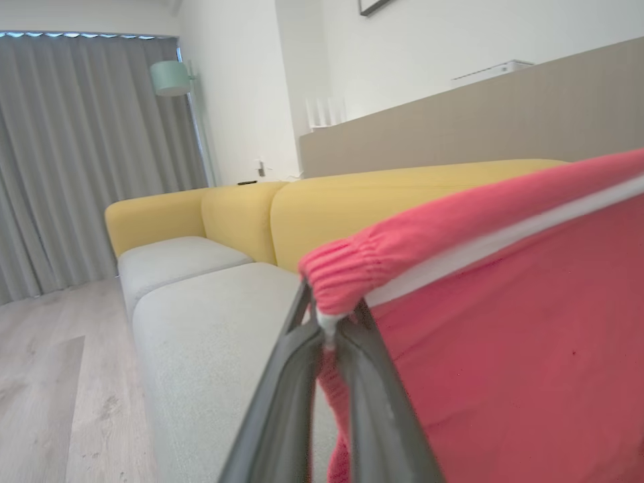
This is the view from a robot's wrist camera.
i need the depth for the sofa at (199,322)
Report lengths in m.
0.86 m
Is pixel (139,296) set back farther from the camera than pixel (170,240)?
No
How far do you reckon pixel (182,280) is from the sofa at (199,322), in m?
0.53 m
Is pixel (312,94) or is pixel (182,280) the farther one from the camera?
Pixel (312,94)
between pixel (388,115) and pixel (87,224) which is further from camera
Pixel (87,224)
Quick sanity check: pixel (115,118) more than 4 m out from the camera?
No
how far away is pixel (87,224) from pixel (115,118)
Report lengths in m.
0.96 m
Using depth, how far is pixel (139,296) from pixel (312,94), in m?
1.27 m
